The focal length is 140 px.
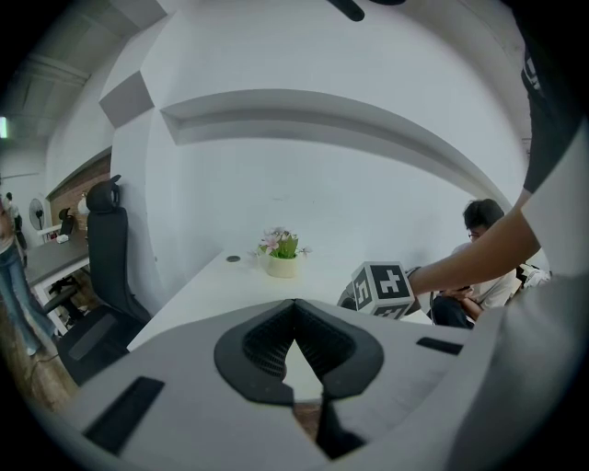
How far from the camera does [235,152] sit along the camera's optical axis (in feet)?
1.895

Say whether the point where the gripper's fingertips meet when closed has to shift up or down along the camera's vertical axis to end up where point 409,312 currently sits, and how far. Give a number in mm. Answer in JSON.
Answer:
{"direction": "down", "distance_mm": 99}

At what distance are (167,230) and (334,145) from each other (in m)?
0.946

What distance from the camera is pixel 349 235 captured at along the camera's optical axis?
0.685m

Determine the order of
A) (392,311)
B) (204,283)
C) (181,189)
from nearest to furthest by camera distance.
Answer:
(392,311) < (204,283) < (181,189)

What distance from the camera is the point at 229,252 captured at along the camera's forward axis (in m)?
0.682

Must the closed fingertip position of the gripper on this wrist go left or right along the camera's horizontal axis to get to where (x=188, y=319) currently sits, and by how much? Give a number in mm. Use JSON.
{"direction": "left", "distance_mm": 274}

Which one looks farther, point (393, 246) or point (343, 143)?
point (393, 246)

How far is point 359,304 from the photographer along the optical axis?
0.178 meters

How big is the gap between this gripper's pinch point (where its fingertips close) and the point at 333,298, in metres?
0.357

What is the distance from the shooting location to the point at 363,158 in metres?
0.581

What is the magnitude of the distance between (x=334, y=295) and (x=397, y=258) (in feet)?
1.886

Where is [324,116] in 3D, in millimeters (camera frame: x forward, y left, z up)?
(525, -141, 542)

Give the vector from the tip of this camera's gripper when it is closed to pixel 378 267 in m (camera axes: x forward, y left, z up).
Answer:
(0.067, -0.113, 0.004)

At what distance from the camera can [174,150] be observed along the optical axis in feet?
1.785

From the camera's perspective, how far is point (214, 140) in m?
0.557

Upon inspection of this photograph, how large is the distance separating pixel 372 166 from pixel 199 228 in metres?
0.958

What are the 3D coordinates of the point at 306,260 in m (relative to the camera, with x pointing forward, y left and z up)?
(0.663, -0.063, -0.135)

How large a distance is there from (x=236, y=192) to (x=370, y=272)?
0.651m

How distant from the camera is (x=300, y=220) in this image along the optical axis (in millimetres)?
669

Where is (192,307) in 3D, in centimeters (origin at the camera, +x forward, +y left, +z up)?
(30.7, 28.0, -20.7)

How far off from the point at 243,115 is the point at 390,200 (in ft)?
2.787

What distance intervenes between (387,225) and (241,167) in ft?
2.645

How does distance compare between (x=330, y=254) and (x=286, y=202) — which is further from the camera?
(x=330, y=254)

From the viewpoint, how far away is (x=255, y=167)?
0.600 m

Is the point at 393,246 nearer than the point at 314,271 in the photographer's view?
No

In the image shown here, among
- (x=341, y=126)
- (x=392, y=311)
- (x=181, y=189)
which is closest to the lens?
(x=392, y=311)
